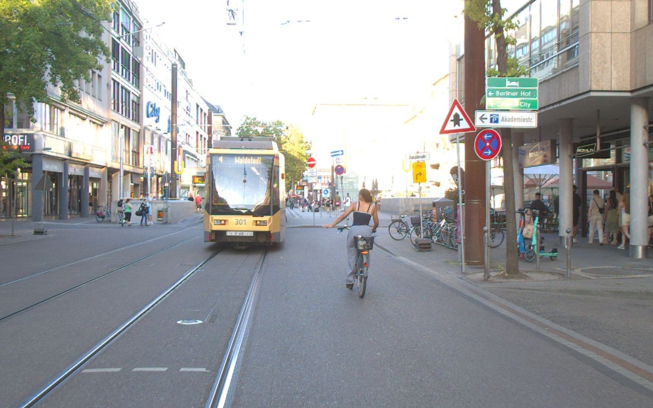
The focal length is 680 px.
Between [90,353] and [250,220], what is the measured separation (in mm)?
12523

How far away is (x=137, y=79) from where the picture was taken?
67976 millimetres

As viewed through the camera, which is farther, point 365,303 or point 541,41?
point 541,41

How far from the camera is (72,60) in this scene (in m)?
23.3

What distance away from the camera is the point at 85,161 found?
49.8m

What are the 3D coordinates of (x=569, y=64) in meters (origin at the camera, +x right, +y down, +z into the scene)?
(7.53, -4.12, 21.20)

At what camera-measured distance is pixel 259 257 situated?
18.7 meters

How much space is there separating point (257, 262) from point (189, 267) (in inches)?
83.0

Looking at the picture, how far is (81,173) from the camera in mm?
50180

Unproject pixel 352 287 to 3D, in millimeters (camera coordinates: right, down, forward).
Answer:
(411, 1296, 11057)

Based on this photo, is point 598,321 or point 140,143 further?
point 140,143

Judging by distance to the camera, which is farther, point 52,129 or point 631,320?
point 52,129

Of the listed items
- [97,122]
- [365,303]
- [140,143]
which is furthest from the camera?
[140,143]

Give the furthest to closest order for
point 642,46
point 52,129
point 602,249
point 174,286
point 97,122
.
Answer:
1. point 97,122
2. point 52,129
3. point 602,249
4. point 642,46
5. point 174,286

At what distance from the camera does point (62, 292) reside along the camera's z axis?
11.5m

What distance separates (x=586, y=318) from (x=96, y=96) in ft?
162

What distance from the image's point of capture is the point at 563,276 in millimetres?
13670

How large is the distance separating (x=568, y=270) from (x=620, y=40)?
5.72 m

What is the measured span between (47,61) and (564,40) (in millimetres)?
15814

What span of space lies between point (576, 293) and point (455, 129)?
4.71 m

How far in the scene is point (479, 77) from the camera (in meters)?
16.6

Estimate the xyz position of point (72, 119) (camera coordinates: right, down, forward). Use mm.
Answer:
(-17808, -5647, 47556)

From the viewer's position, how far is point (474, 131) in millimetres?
14559
